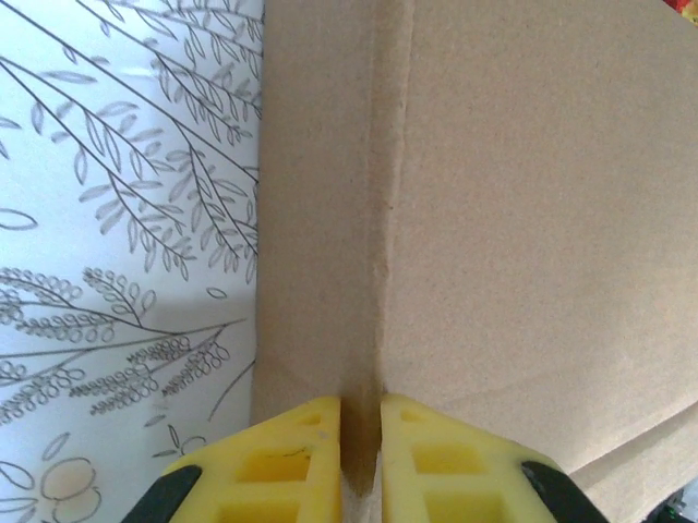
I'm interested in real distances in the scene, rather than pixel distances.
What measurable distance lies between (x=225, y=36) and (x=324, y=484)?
0.103 m

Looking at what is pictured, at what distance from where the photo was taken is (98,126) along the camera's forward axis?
9.2 cm

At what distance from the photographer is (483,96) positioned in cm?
9.9

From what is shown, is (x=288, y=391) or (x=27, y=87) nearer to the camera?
(x=27, y=87)

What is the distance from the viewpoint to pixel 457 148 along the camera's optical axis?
98mm

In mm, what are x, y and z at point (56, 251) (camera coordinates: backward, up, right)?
(-91, 2, -64)

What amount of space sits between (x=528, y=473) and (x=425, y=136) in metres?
0.066

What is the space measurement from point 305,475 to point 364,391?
27 millimetres

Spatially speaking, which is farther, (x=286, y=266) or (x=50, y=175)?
(x=286, y=266)

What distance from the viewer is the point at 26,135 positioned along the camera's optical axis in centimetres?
8.5

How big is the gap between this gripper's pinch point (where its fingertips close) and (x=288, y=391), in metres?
0.025

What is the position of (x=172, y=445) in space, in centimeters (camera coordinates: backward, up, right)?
(-11.4, -5.0, -4.9)

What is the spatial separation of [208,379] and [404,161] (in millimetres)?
79

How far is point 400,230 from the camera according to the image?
0.302 feet

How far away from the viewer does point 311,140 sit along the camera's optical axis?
0.322ft

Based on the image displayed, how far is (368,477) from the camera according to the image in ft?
0.298

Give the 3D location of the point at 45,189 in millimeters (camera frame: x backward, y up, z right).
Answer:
(-88, 15, -64)

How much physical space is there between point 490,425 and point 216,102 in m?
0.124

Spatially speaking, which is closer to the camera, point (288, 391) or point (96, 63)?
point (96, 63)

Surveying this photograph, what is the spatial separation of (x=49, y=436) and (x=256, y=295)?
0.058m

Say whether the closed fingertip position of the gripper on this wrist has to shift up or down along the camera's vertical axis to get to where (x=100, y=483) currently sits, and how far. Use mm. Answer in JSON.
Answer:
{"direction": "down", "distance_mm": 20}

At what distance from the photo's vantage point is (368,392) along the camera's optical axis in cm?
8.9

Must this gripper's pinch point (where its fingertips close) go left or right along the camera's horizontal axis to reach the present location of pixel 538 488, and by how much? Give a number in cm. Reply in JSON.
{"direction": "right", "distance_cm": 2.3}

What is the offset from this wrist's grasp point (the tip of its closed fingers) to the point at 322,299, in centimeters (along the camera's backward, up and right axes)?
(-0.5, 2.6, -0.9)

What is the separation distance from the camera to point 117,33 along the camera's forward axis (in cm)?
9.1
